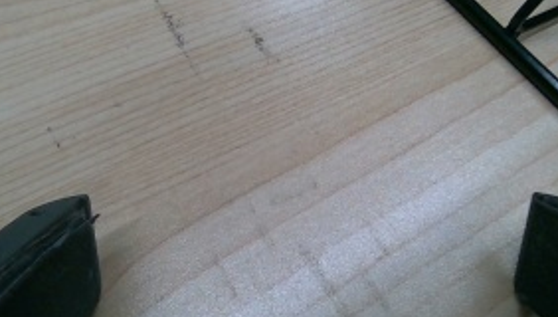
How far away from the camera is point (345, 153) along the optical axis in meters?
0.113

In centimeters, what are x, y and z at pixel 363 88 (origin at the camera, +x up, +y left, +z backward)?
(2.0, -2.4, -12.4)

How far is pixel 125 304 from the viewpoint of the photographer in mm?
93

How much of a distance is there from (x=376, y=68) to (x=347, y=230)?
0.168 feet

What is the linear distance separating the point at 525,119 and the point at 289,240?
73mm

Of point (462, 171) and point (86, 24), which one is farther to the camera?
point (86, 24)

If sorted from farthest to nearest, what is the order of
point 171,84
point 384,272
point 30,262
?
point 171,84, point 384,272, point 30,262

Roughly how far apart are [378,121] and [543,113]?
45 mm

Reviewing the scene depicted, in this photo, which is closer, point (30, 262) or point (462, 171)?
point (30, 262)

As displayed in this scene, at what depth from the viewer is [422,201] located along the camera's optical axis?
10.7cm

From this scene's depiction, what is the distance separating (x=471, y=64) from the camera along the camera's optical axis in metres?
0.129

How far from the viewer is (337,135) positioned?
4.56 inches

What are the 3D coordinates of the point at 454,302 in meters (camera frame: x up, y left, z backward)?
(-0.032, -0.039, -0.095)

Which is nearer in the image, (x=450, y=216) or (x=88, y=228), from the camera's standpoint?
(x=88, y=228)

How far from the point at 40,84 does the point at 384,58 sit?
100mm

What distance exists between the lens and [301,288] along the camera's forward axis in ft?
0.313

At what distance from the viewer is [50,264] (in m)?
0.068

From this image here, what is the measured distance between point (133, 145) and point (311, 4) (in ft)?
0.235

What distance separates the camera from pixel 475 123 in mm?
118

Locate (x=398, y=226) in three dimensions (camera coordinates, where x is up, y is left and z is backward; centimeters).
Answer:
(-1.6, -2.9, -10.3)

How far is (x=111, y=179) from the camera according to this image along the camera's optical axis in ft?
0.354

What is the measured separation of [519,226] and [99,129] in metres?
0.109

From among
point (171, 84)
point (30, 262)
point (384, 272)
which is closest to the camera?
point (30, 262)
